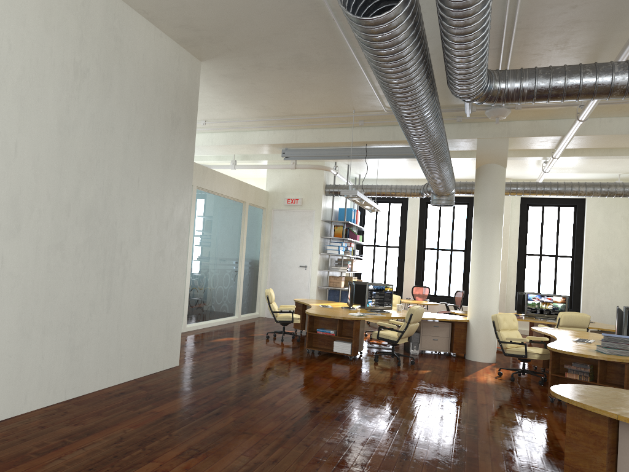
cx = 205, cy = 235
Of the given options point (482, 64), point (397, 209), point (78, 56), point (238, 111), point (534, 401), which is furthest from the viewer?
point (397, 209)

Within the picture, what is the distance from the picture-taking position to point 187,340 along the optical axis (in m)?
10.2

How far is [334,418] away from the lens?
5748 mm

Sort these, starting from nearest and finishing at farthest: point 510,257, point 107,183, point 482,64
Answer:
point 482,64 < point 107,183 < point 510,257

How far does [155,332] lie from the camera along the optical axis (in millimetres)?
7219

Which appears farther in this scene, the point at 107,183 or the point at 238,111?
the point at 238,111

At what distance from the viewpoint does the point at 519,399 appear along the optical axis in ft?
23.9

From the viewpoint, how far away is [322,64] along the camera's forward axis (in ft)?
25.4

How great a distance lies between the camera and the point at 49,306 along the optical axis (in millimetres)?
5391

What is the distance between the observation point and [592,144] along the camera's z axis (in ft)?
32.6

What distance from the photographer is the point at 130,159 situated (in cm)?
652

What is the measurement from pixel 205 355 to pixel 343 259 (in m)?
8.45

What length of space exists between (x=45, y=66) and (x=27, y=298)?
2203mm

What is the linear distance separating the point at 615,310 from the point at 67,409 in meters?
15.5

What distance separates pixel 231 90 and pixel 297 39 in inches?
96.7

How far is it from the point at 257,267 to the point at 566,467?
11.0 m

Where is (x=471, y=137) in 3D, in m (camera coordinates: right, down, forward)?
(4.96, -1.84, 10.17)

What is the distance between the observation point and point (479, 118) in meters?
9.90

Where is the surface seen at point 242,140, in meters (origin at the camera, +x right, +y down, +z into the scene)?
(0.82, -2.14, 12.23)

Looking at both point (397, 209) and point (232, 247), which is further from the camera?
point (397, 209)

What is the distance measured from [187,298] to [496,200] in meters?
6.22

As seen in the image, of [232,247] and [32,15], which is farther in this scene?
[232,247]

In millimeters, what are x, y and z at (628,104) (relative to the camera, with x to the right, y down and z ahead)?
(6603, -2057, 8503)
